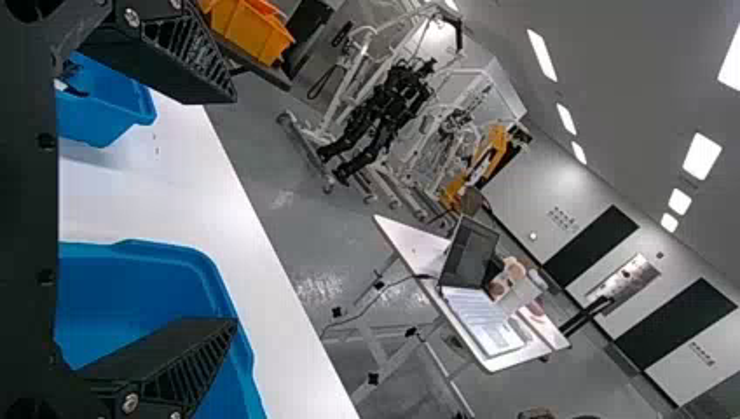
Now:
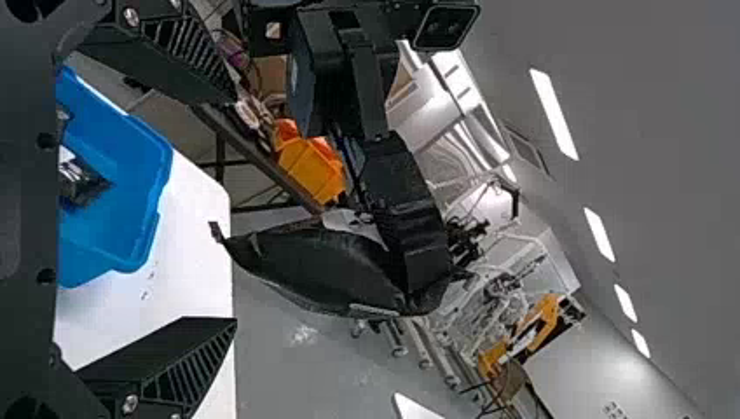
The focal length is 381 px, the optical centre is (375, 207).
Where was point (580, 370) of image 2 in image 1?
[528, 186]
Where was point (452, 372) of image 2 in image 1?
[420, 207]
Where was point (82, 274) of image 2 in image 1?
[106, 135]
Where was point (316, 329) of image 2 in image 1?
[292, 191]
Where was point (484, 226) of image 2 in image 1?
[431, 64]
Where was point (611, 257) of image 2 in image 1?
[554, 77]
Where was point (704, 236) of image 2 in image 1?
[634, 38]
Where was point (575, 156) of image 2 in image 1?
out of view
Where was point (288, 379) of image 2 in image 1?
[278, 236]
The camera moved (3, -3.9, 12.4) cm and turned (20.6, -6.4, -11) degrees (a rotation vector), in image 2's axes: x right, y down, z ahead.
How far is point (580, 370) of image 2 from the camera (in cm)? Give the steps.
Match in image 1: (528, 186)
Lens distortion: small
Without the rotation = (528, 186) rotated by (-20.6, 6.4, 11) degrees = (579, 368)
Shift in y = 368 - 370 = -2 px, too small to triangulate
Depth ≈ 712.9 cm
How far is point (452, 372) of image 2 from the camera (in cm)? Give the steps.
Match in image 1: (420, 207)
Lens distortion: small
Without the rotation = (420, 207) rotated by (-20.6, 6.4, 11) degrees = (454, 365)
Shift in y = 365 - 372 = -7 px, too small to triangulate
Depth ≈ 431.4 cm
